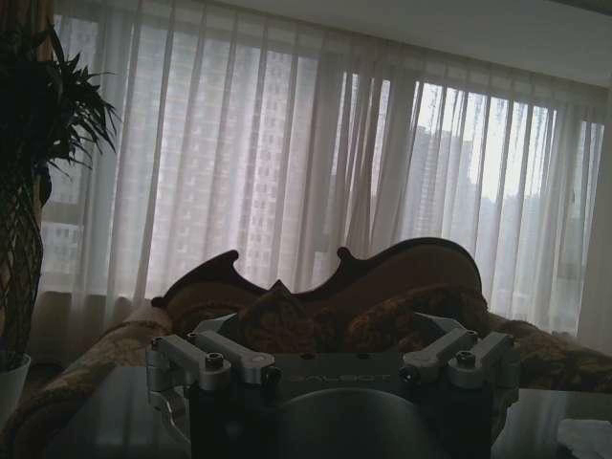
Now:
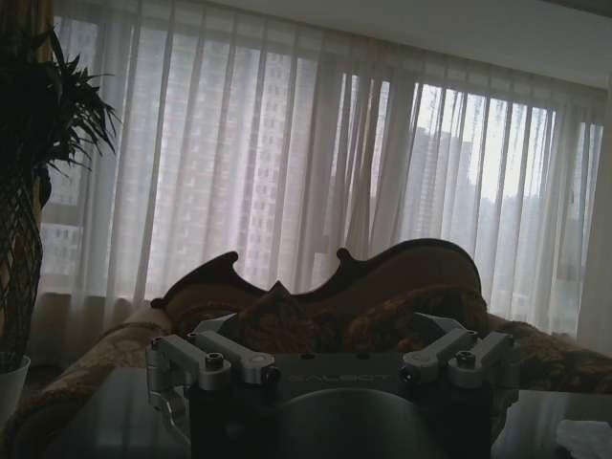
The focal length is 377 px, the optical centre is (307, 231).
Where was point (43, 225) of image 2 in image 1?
[43, 223]
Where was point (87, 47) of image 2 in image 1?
[87, 45]
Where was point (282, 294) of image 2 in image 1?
[282, 293]
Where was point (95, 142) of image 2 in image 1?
[95, 141]
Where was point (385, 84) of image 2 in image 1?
[386, 83]
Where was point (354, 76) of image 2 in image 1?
[354, 75]
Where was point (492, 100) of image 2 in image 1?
[493, 99]
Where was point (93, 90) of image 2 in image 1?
[93, 89]
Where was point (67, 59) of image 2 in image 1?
[67, 58]
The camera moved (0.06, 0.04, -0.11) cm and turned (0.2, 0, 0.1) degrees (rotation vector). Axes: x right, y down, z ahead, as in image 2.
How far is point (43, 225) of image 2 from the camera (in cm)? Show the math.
Match in image 1: (43, 223)
Lens distortion: small
Without the rotation = (43, 223) rotated by (-0.2, 0, -0.1) degrees = (43, 225)
Disparity in x = 43 - 43 = 0 px, too small to triangulate
Estimated depth ≈ 218.8 cm
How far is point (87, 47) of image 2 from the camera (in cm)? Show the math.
Match in image 1: (87, 45)
Lens distortion: small
Without the rotation = (87, 45) rotated by (-0.2, 0, -0.1) degrees = (87, 47)
Disparity in x = 87 - 87 = 0 px, too small to triangulate
Estimated depth ≈ 219.9 cm
